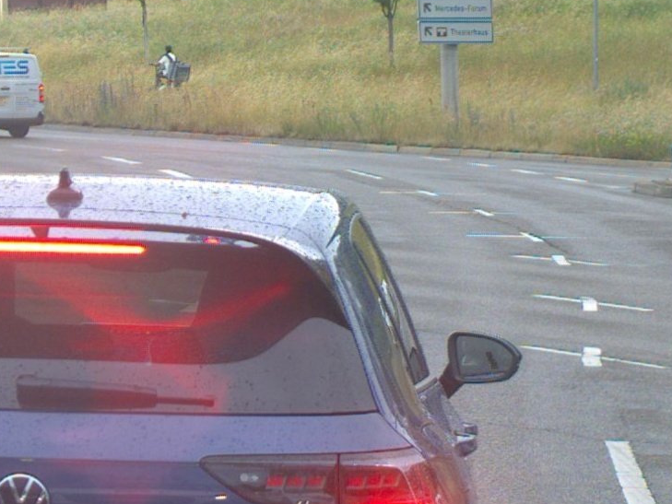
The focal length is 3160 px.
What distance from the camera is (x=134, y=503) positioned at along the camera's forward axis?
5776 mm

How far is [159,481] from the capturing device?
227 inches

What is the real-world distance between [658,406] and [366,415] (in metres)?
13.0

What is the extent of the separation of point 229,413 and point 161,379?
141 millimetres

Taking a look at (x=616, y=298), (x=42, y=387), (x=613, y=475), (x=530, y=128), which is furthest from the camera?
(x=530, y=128)

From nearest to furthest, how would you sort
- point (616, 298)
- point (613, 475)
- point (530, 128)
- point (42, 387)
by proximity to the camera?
point (42, 387)
point (613, 475)
point (616, 298)
point (530, 128)

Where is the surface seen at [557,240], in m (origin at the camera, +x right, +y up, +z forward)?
(2.45, 0.13, 35.25)

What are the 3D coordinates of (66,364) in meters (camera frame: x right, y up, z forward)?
(-0.49, -0.21, 5.80)

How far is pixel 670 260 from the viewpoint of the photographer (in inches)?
1258

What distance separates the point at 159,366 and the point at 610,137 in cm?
5668

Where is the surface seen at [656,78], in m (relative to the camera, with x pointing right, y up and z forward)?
(7.63, 4.11, 75.75)

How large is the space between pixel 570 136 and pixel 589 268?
33239mm

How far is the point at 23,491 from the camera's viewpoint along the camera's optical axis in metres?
5.75

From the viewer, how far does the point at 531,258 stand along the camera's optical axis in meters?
32.3

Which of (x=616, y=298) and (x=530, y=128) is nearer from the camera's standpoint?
(x=616, y=298)

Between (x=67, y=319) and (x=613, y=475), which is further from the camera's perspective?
(x=613, y=475)

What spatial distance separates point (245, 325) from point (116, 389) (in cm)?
28

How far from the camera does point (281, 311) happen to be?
5.85 m

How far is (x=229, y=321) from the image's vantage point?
578cm

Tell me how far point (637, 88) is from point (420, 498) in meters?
70.6

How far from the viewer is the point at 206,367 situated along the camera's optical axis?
19.1ft

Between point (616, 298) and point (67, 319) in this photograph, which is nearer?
point (67, 319)

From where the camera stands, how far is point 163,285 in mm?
5846
